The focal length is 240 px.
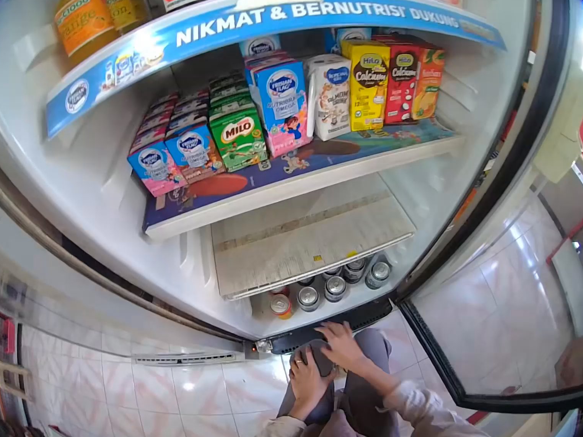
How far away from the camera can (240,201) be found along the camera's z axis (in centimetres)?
24.0

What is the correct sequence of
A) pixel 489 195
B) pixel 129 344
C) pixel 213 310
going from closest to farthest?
pixel 489 195
pixel 213 310
pixel 129 344

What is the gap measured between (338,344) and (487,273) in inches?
48.27

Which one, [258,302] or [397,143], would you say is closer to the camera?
[397,143]

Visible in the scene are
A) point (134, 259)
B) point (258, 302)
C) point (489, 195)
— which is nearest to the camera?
point (134, 259)

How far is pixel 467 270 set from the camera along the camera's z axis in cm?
101.9

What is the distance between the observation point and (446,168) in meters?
0.348

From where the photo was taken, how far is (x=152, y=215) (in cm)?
25.5

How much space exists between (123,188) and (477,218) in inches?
19.93

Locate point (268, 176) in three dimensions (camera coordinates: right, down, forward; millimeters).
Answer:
(-26, -48, 265)

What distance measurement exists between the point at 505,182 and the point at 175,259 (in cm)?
51.2

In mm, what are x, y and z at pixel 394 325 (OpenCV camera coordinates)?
(506, 528, 993)

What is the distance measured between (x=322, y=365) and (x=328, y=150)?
491mm

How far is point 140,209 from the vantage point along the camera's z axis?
0.252 meters

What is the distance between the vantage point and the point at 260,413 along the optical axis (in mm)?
815

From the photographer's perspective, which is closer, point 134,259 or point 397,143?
point 134,259

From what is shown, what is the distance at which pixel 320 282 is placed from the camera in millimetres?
791

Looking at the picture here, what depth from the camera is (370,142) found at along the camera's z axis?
280mm

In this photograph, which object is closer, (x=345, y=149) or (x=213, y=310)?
(x=345, y=149)

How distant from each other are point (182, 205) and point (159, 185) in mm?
49

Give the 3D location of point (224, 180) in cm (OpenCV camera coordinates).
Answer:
(-7.9, -4.5, 26.9)

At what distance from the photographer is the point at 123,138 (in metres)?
0.226

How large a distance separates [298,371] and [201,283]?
0.319 meters
